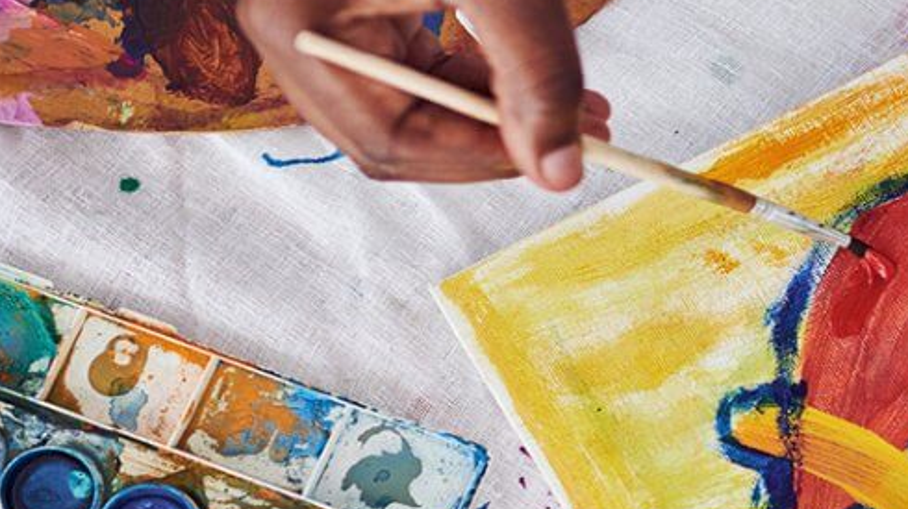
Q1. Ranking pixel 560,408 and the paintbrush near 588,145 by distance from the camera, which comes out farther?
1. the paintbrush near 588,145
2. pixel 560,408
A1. 2

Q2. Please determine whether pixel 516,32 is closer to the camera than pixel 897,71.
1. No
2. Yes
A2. 2

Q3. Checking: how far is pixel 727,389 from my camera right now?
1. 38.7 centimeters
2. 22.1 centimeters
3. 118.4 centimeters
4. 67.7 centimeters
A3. 4

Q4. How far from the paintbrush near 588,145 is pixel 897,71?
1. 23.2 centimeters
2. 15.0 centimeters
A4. 2

